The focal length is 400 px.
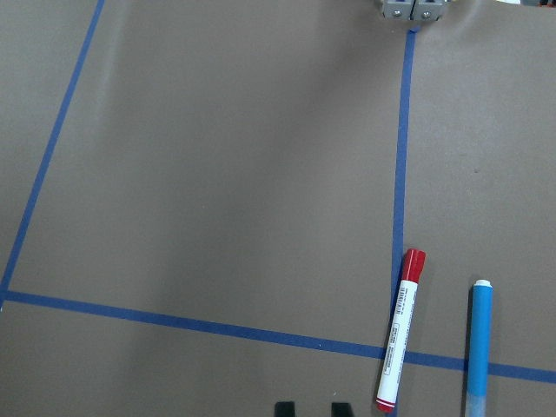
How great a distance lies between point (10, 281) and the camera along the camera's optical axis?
0.426 meters

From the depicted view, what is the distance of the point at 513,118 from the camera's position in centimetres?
42.3

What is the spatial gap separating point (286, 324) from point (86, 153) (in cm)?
30.0

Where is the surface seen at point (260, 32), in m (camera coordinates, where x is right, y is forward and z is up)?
(-0.022, 0.492, 0.215)

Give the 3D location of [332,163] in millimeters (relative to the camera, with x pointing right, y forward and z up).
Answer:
(58, 428, 46)

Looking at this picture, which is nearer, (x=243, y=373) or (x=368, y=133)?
(x=243, y=373)

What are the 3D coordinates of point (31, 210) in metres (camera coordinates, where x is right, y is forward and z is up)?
(-0.277, 0.449, -0.004)

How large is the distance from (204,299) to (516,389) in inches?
11.53

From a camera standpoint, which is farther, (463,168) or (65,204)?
(65,204)

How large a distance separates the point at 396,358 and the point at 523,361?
11.3 centimetres

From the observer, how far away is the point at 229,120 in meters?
0.458

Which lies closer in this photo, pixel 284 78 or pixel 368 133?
pixel 368 133

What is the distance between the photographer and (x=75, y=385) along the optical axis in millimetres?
386

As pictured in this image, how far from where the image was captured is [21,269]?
0.429 metres

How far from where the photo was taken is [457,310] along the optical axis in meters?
0.371

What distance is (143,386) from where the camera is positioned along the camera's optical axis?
14.94 inches

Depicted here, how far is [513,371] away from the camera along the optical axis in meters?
0.351

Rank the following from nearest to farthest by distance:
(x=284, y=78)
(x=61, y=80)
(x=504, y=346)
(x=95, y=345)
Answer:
1. (x=504, y=346)
2. (x=95, y=345)
3. (x=284, y=78)
4. (x=61, y=80)

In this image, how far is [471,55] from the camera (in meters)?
0.452

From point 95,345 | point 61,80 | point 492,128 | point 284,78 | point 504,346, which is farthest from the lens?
point 61,80

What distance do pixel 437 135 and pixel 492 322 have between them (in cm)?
19.4

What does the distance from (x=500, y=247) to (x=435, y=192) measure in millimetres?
79

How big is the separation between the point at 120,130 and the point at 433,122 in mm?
353
